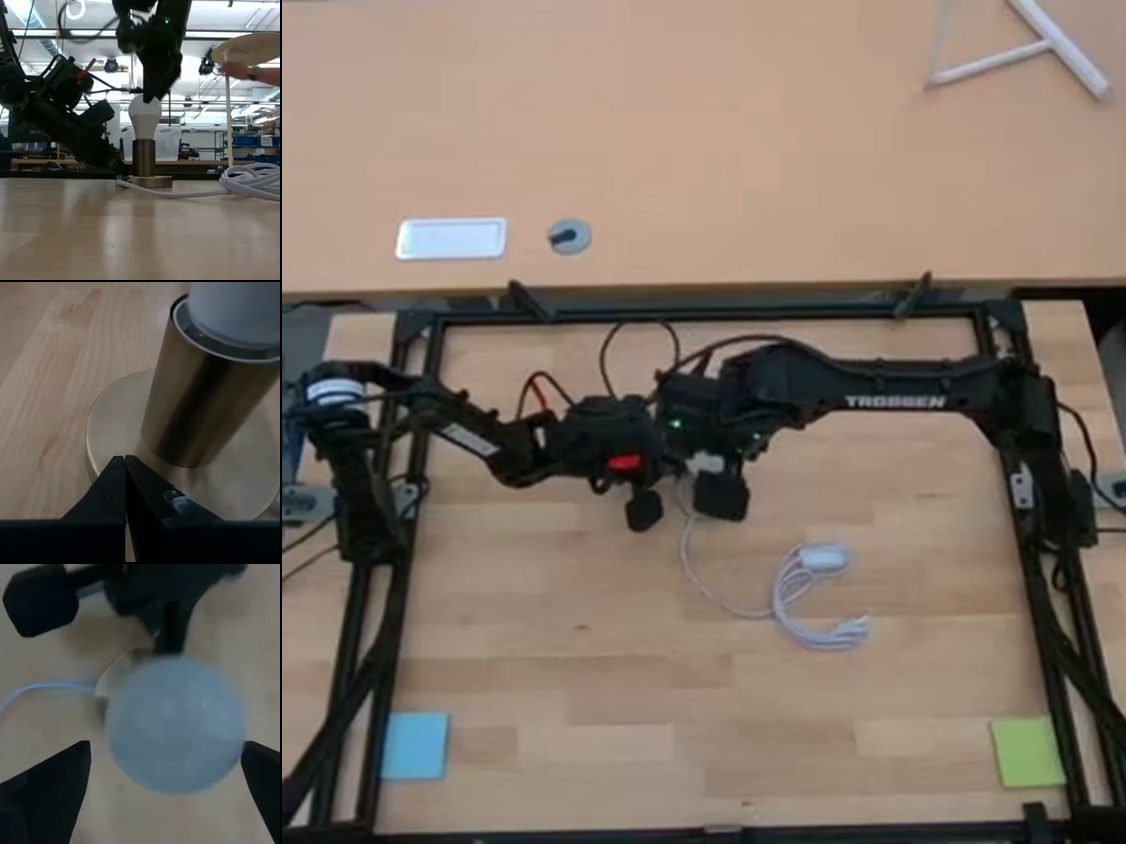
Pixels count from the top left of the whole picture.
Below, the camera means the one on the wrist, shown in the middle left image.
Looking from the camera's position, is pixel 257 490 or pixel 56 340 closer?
pixel 257 490

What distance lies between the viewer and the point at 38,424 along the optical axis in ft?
0.469

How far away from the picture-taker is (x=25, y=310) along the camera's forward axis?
0.211 meters

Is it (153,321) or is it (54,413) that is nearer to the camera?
(54,413)

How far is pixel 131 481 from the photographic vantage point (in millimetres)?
83

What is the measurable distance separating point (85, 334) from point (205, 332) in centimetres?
14.6

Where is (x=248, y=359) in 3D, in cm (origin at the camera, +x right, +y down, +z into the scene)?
(2.9, -1.7, 7.4)

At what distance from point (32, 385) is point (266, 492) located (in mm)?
147

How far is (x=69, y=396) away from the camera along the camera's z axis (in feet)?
0.521

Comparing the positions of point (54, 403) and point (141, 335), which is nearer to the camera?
point (54, 403)

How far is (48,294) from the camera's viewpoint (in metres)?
0.230

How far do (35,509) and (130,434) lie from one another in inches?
2.32

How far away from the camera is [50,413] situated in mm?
149

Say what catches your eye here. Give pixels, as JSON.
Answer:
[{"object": "socket", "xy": [215, 399]}]

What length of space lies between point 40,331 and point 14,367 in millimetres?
45

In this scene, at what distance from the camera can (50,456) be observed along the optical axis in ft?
0.434

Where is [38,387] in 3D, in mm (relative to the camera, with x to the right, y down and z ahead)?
(-68, -23, 160)

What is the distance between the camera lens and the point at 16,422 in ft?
0.466
